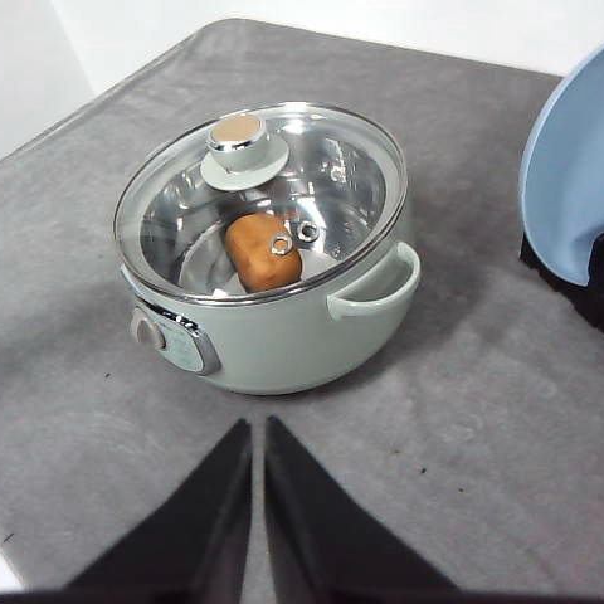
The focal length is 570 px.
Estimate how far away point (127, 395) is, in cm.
52.7
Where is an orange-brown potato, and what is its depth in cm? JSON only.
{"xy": [263, 271], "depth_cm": 46.5}
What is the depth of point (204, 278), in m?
0.526
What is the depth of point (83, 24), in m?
1.445
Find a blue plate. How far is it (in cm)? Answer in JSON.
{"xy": [585, 160], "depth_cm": 44.4}
